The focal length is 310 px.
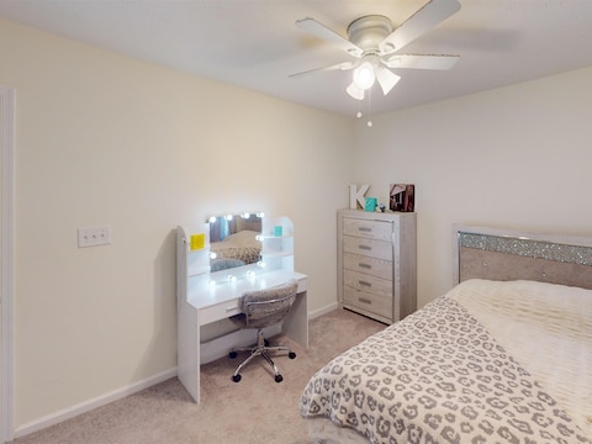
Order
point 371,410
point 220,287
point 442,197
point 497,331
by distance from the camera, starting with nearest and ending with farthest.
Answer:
point 371,410
point 497,331
point 220,287
point 442,197

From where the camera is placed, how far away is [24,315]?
1860mm

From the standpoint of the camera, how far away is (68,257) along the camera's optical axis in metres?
2.00

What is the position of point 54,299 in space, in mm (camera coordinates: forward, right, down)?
(1961, -1507, 483)

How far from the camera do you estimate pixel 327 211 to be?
364 cm

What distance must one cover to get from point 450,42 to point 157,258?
2.50m

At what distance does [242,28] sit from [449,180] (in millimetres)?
2350

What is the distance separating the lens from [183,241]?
2351 millimetres

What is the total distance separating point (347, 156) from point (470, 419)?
3.11m

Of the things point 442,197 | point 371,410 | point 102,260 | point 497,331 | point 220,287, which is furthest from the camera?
point 442,197

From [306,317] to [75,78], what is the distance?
250cm

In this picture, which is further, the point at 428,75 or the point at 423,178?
the point at 423,178

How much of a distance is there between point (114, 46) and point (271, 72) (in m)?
1.05

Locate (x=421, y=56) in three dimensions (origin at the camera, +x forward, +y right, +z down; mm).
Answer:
(1586, 656, -867)

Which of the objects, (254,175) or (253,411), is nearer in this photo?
(253,411)

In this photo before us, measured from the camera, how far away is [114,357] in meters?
2.20

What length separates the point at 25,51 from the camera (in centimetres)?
181

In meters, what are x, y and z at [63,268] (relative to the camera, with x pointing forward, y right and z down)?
(1.99, -1.47, 0.29)

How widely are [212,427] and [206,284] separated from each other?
40.1 inches

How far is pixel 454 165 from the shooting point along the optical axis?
2.99 meters

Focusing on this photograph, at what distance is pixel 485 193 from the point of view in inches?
110

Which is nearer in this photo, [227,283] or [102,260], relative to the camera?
[102,260]

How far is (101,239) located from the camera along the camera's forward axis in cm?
212
